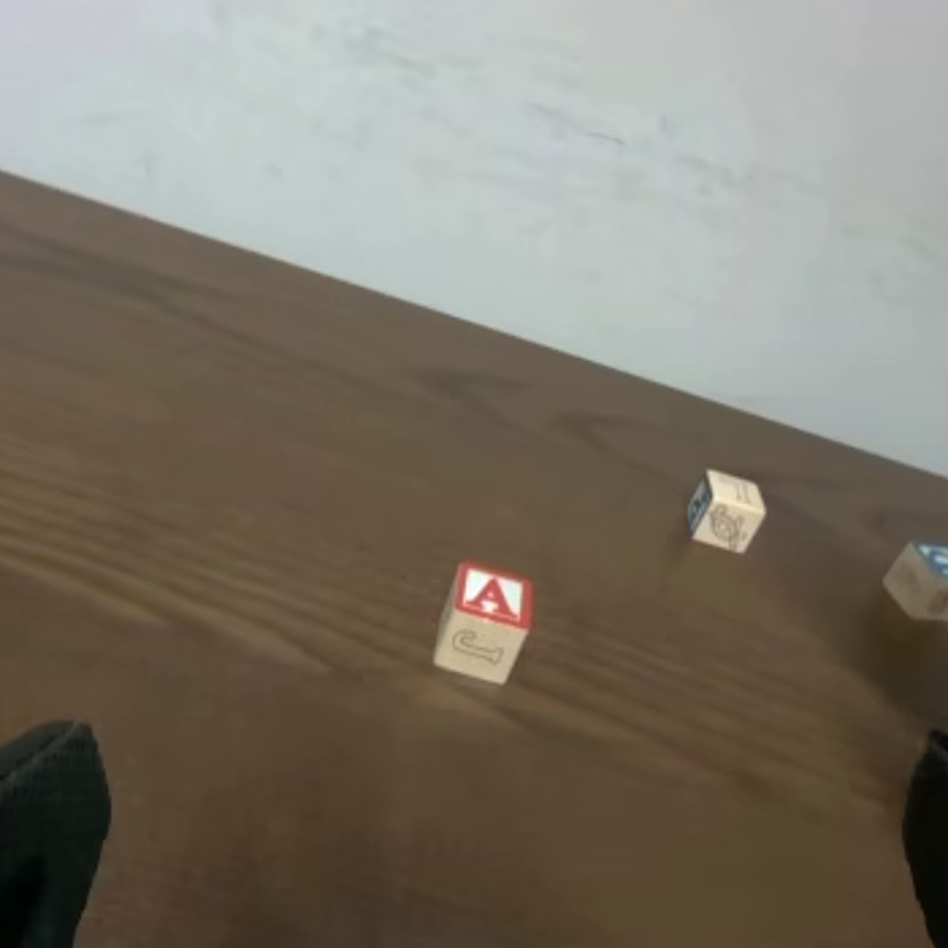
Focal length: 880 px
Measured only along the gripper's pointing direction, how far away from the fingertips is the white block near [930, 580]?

319 mm

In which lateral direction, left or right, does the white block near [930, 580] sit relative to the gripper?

right

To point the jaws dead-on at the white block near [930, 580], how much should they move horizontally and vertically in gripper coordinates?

right: 227 mm, down: 190 mm

